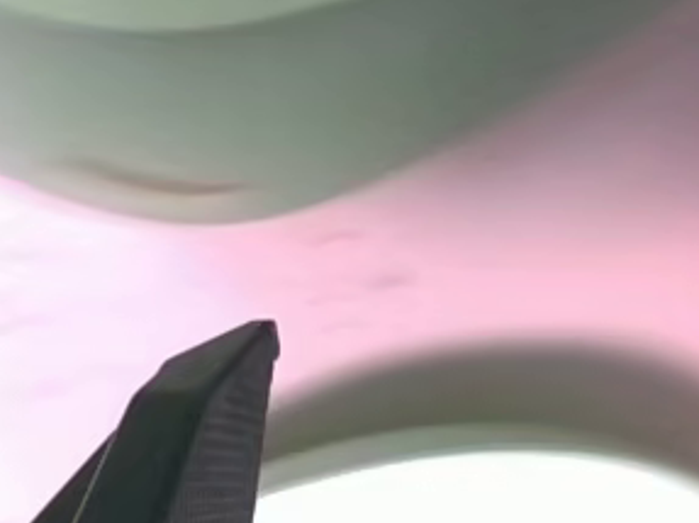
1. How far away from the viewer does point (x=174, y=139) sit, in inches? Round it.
7 in.
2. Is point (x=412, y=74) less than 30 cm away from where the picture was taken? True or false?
True.
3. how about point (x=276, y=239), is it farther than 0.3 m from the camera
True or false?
False.
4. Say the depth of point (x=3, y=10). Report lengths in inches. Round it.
6 in.
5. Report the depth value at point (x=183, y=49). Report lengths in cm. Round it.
16 cm.
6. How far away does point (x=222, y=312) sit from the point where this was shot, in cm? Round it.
19 cm.
